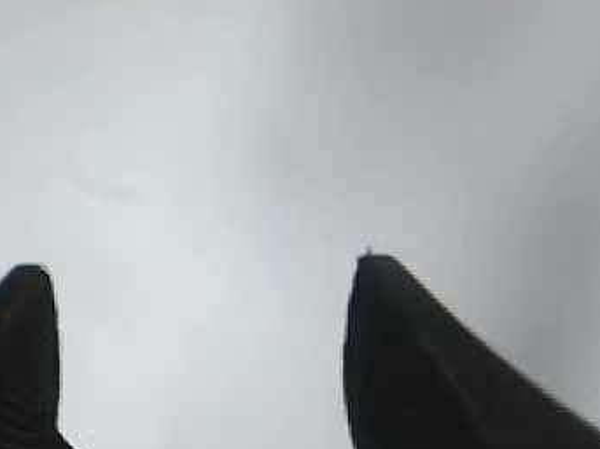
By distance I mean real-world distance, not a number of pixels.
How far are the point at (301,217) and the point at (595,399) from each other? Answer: 12.5 centimetres
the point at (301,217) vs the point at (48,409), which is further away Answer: The point at (301,217)
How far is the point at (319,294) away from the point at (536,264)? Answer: 7.9 centimetres
